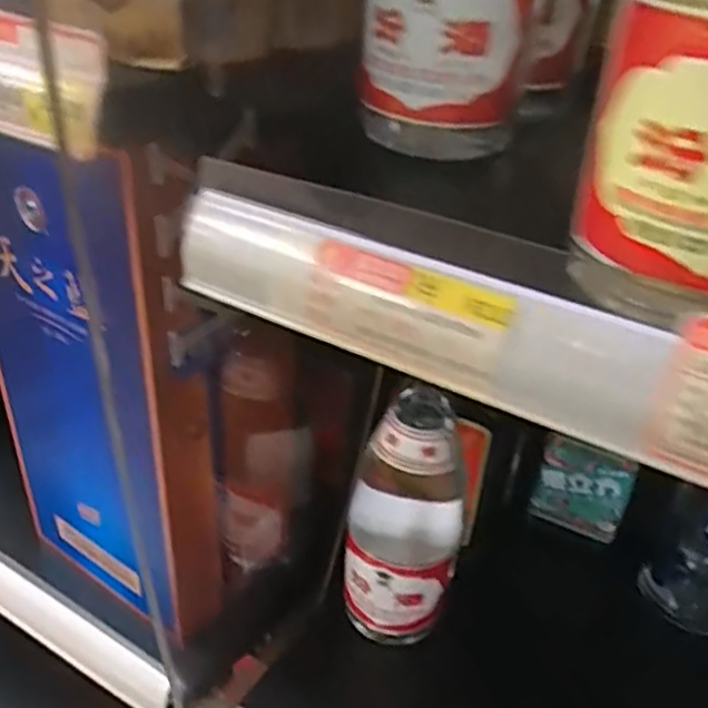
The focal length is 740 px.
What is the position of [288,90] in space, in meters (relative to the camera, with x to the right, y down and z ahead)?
(-0.029, -0.116, 0.329)

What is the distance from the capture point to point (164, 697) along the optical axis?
445 millimetres

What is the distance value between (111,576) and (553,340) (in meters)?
0.386

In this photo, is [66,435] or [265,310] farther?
[66,435]

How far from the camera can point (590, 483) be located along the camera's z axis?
53.6 centimetres

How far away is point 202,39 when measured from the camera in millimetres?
276

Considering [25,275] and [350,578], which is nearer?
[25,275]

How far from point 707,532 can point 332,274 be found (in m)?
0.364

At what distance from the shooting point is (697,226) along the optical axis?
18.7 cm

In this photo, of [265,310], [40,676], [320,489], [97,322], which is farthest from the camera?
[40,676]

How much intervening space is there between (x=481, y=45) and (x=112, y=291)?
187 millimetres

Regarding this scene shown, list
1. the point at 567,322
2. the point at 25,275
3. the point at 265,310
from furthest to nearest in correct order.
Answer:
1. the point at 25,275
2. the point at 265,310
3. the point at 567,322

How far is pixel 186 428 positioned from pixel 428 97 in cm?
20.7

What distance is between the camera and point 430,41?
28.9 cm

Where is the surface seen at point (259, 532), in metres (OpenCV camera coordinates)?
(-0.063, 0.120, 0.494)

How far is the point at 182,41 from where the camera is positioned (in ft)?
0.867

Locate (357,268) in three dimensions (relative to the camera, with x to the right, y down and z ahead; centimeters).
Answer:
(0.1, -2.5, 22.1)

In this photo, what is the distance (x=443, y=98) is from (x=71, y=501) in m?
0.353

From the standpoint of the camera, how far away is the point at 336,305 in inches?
8.82

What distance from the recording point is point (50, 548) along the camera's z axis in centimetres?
52.6

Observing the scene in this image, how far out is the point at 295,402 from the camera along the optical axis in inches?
19.93

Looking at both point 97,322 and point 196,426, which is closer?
point 97,322
